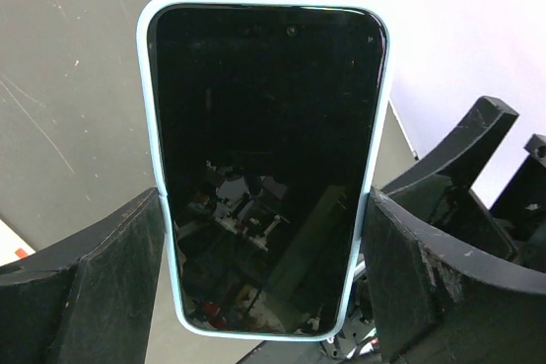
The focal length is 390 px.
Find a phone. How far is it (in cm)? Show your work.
Position in the image: (266, 159)
Opposite edges: (152, 161), (374, 167)
Size in pixels = √((374 - 152)² + (167 - 161)²) = 222 px
Physical size ≈ 7.5 cm
Depth = focal length · physical size / size in pixels = 390 · 7.5 / 222 = 13.2 cm
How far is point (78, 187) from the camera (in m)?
0.39
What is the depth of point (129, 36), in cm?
45.7
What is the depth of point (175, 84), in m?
0.12
